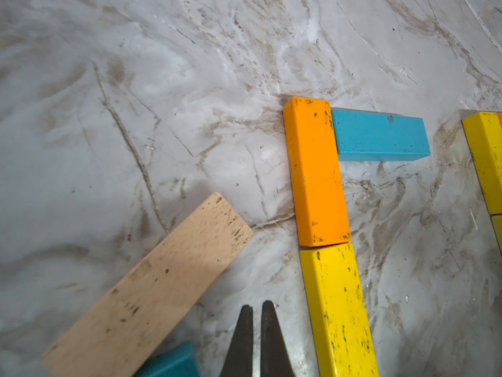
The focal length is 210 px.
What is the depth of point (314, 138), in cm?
13.2
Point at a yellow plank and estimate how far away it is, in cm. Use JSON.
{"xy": [336, 309], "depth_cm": 11.5}
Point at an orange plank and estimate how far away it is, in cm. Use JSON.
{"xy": [316, 170], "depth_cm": 12.8}
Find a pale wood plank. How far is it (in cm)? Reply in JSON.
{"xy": [154, 287], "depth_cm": 9.0}
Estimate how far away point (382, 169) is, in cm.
16.6
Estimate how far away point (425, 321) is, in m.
0.153
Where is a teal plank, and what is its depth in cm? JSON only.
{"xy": [379, 135], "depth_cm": 15.0}
